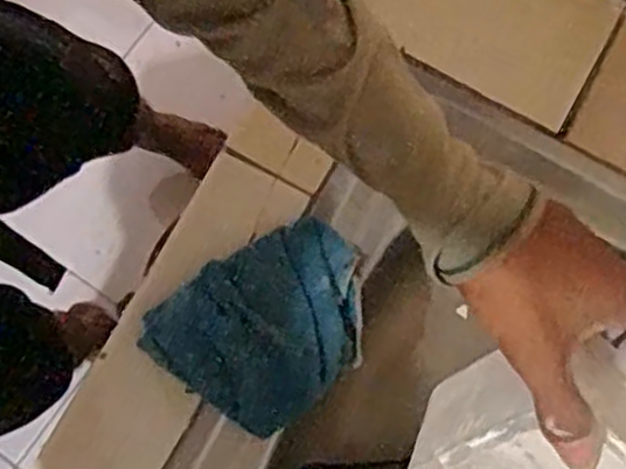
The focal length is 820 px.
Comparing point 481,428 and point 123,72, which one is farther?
point 123,72

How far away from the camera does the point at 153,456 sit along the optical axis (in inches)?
20.99

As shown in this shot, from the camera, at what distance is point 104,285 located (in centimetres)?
145.0

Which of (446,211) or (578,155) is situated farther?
(578,155)

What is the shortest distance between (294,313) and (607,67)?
0.962 ft

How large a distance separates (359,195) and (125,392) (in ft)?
0.674

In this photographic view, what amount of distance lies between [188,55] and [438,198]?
4.090 feet

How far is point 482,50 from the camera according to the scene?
1.949 ft

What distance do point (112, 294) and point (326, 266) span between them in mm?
978

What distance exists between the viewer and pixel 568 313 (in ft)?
1.204

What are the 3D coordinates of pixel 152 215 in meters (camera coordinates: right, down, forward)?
(-0.282, -0.034, 1.449)

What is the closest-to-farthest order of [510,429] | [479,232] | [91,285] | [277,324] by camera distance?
[479,232] < [510,429] < [277,324] < [91,285]

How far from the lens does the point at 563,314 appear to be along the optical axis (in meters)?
0.366

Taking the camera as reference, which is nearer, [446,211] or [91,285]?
[446,211]

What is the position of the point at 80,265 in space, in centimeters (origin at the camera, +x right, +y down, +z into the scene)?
(-40.6, 5.4, 144.0)

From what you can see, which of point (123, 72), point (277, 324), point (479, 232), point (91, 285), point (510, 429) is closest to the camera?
point (479, 232)

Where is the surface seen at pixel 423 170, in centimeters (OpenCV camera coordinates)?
(4.8, -2.8, 35.8)

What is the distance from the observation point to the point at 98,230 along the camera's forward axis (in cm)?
144.2

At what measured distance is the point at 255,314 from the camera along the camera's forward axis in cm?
52.3

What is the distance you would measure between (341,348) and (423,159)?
220 mm

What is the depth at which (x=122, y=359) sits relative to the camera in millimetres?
539

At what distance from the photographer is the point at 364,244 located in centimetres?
57.3

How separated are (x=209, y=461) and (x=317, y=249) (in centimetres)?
15.5
